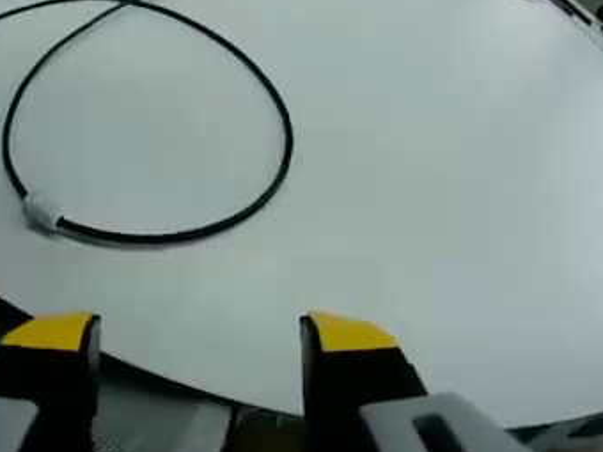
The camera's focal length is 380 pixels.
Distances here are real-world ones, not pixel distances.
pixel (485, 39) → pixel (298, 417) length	56.1 cm
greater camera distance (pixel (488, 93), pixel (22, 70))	pixel (488, 93)
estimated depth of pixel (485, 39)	48.7 cm
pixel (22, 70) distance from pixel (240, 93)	23.8 cm
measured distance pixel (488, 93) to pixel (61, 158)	47.1 cm
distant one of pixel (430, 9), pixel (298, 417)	pixel (430, 9)
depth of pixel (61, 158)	24.8 cm
